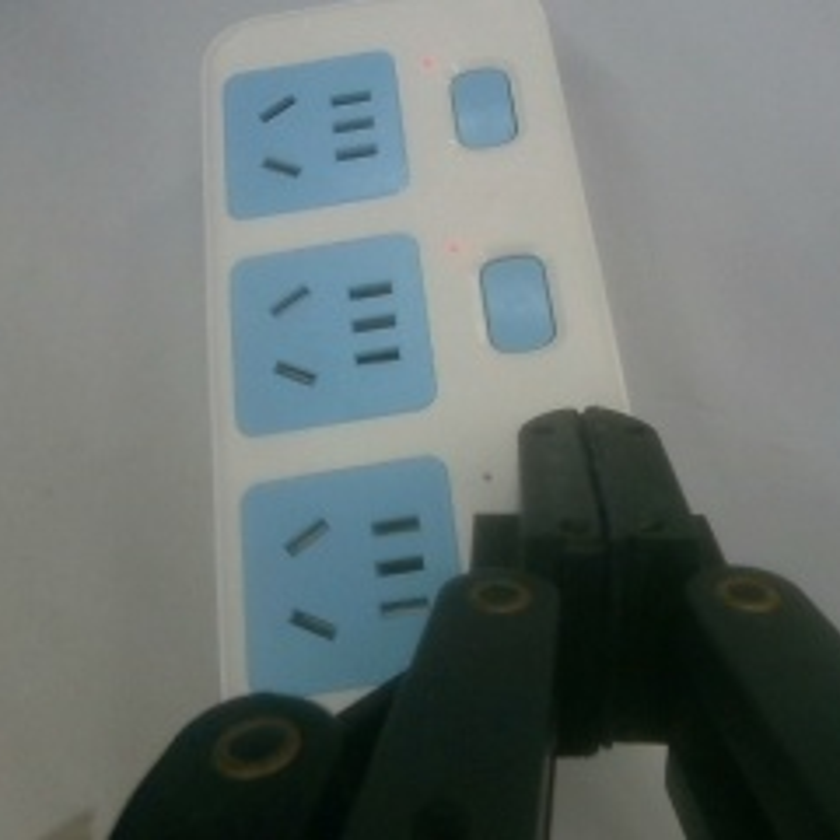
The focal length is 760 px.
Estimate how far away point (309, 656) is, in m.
0.116
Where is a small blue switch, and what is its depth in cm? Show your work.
Location: (484, 120)
Edge pixels: (456, 113), (511, 102)
Size in the image = √((511 - 456)² + (113 - 102)²) = 56 px
Actual size ≈ 1.1 cm
Depth = focal length × actual size / size in the image = 760 × 1.1 / 56 = 14.9 cm
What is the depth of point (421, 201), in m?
0.139
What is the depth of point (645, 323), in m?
0.161
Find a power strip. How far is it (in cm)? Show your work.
Location: (414, 323)
Edge pixels: (210, 353), (612, 339)
Size in the image = √((612 - 210)² + (353 - 339)²) = 402 px
Actual size ≈ 7.0 cm
Depth = focal length × actual size / size in the image = 760 × 7.0 / 402 = 13.2 cm
